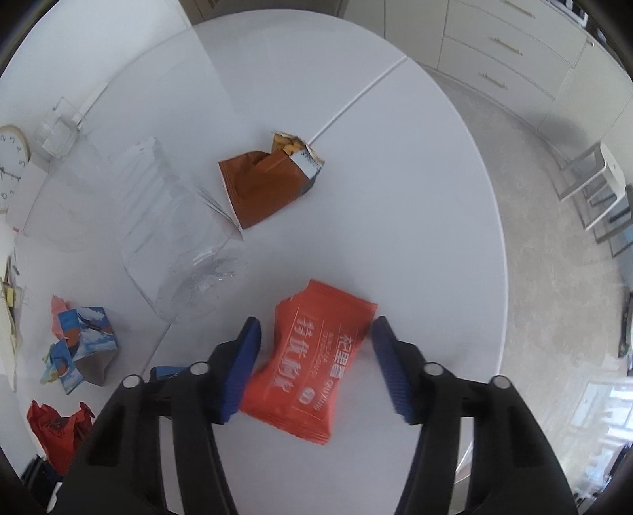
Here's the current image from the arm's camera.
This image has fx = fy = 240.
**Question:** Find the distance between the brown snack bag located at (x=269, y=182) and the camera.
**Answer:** about 13.9 centimeters

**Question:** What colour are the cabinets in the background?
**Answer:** White

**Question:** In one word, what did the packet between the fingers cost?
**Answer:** Unknown

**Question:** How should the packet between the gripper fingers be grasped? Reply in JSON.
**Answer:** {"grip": "gentle", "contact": "opposite sides", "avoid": "crushing or tearing the wrapper"}

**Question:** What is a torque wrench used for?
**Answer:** Tightening bolts to a set torque

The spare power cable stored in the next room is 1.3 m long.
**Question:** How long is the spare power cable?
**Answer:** 1.3 m

